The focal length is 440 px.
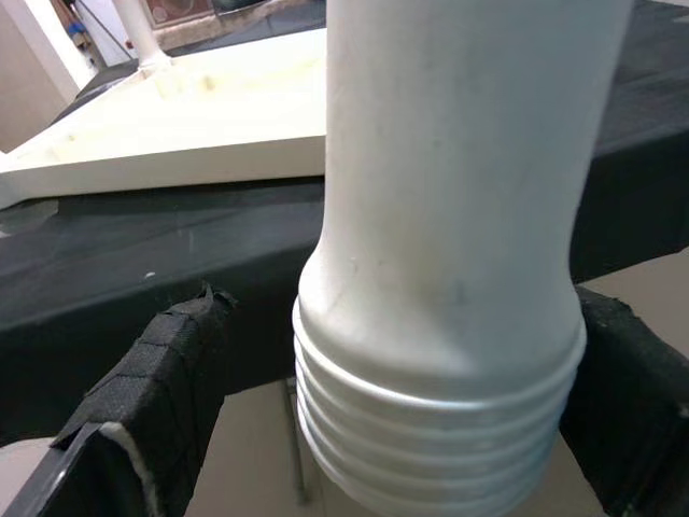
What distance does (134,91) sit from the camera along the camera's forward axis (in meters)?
0.567

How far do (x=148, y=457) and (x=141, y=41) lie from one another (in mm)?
689

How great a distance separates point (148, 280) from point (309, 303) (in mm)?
228

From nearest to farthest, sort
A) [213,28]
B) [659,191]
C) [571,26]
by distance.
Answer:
1. [571,26]
2. [659,191]
3. [213,28]

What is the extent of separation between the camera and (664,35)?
36.5 cm

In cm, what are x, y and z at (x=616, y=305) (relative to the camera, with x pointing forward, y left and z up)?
(7.8, -4.8, -0.9)

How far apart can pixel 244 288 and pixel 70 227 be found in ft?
0.624

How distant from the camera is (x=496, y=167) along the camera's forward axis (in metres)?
0.049

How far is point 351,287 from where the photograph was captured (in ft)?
0.202

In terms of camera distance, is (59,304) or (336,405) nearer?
(336,405)

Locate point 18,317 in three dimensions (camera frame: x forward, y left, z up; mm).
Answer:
(263, 195, -36)

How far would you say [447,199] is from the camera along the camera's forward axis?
51mm

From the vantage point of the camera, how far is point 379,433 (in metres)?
0.063

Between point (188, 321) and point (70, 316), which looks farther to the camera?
point (70, 316)

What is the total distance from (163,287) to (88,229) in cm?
12.4

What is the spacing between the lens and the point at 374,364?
0.060m

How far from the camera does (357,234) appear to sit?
5.8cm

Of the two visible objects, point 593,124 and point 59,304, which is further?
point 59,304

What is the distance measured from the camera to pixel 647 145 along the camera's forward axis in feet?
0.834

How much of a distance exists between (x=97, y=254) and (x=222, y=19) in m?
1.018

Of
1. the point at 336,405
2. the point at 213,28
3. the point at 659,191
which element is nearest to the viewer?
the point at 336,405

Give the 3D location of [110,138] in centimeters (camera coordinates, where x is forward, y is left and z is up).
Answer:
(42.9, 23.0, 11.6)
